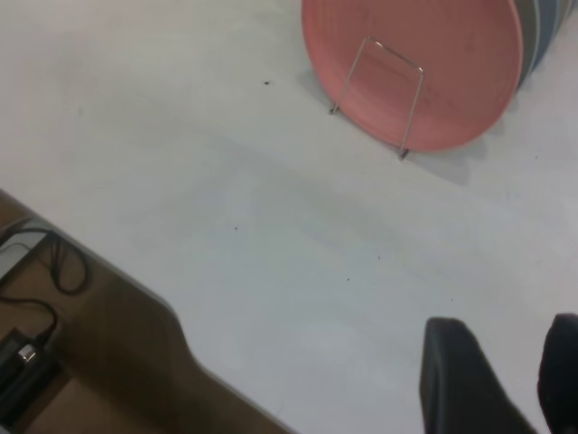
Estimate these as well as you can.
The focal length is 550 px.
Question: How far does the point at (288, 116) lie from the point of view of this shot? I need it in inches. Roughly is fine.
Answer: approximately 21 in

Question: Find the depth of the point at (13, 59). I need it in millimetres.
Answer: approximately 547 mm

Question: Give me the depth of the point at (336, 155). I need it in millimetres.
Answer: approximately 523 mm

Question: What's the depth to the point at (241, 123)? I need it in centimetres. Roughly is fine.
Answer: approximately 53 cm

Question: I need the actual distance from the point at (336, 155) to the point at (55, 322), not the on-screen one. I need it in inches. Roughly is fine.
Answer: approximately 41 in

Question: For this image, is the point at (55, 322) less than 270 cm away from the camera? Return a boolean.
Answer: true

